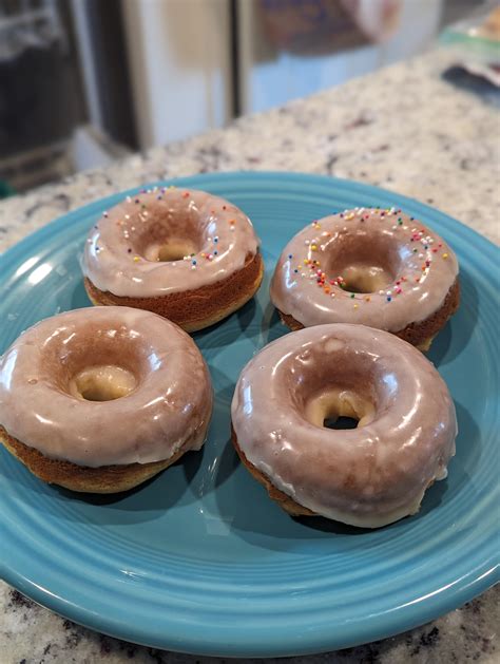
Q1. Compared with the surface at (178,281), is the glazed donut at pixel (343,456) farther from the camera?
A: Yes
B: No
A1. B

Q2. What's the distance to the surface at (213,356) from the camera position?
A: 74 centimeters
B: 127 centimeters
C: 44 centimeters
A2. C

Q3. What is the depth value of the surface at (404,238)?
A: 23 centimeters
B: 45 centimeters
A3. B

